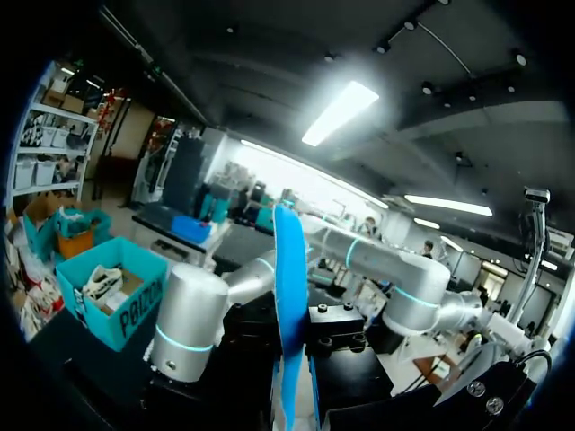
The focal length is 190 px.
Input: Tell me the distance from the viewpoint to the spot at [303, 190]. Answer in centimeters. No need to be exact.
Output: 498 centimeters
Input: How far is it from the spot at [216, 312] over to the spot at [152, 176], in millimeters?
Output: 4726 millimeters
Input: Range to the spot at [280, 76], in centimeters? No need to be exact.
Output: 239 centimeters
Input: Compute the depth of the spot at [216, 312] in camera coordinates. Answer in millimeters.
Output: 224 millimeters
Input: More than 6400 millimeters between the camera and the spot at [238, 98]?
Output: no
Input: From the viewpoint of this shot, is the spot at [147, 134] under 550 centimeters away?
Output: yes
